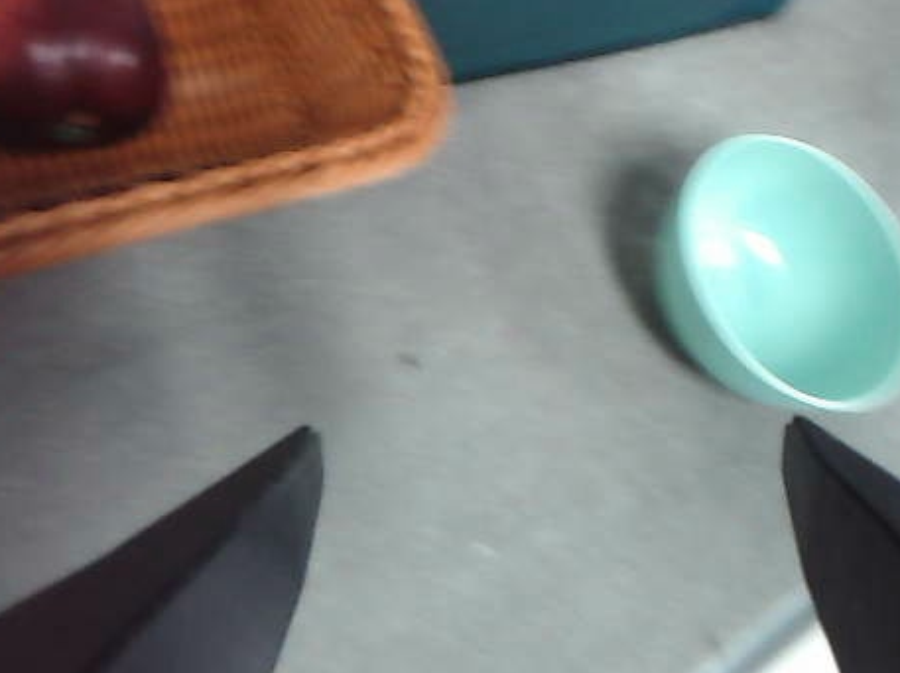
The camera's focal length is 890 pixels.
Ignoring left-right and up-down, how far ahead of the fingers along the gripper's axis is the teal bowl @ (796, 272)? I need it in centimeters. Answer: 28.9 centimetres
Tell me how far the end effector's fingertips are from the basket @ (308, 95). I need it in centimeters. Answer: 25.8 centimetres
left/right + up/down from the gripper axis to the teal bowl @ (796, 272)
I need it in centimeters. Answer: 11.4 centimetres right, 9.6 centimetres down
